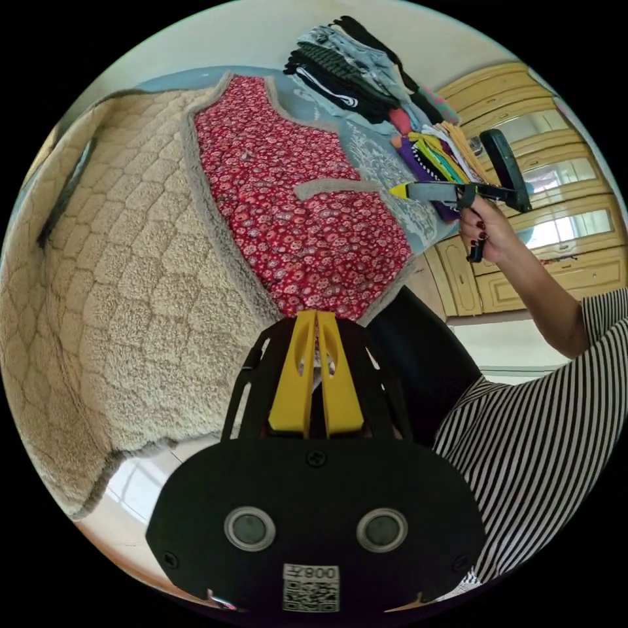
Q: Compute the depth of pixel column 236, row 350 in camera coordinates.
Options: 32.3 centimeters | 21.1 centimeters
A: 21.1 centimeters
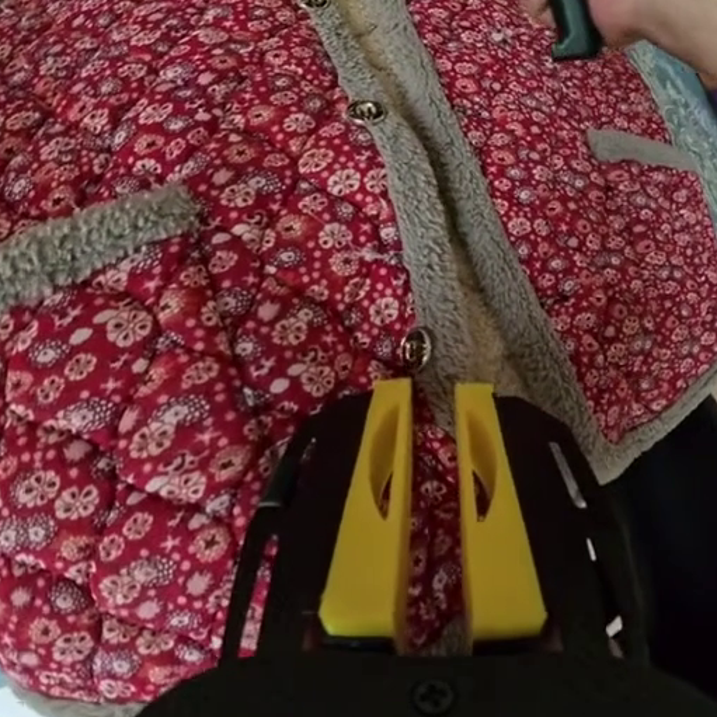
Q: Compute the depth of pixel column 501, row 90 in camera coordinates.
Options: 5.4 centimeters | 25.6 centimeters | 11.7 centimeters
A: 25.6 centimeters
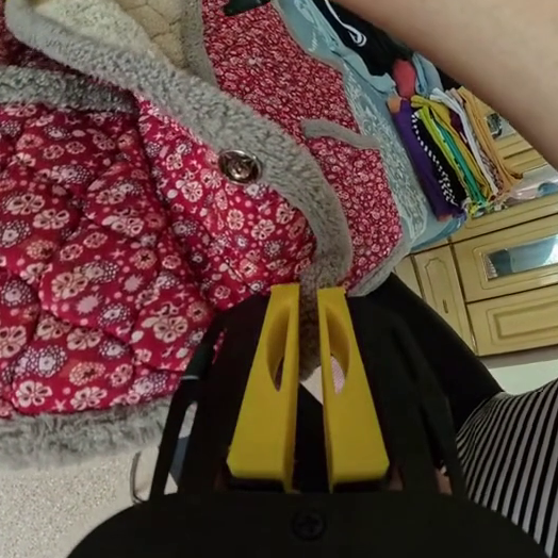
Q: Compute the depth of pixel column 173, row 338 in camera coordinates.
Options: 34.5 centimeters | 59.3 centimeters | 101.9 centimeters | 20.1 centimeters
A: 20.1 centimeters
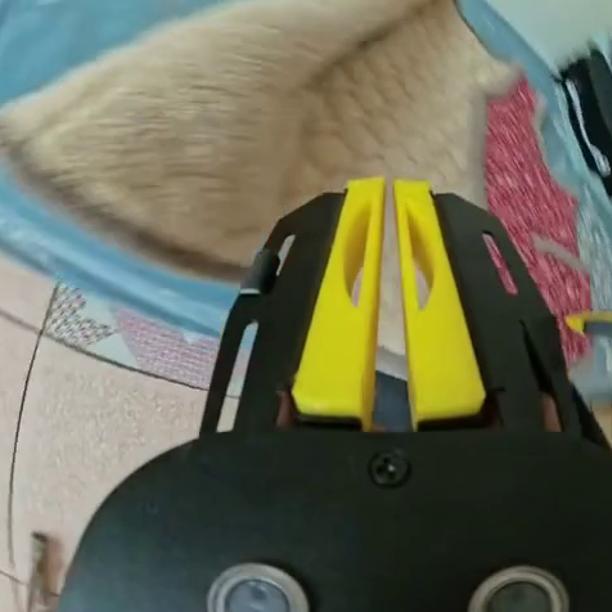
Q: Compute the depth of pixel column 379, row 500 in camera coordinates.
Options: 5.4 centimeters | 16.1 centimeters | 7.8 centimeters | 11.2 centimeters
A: 5.4 centimeters
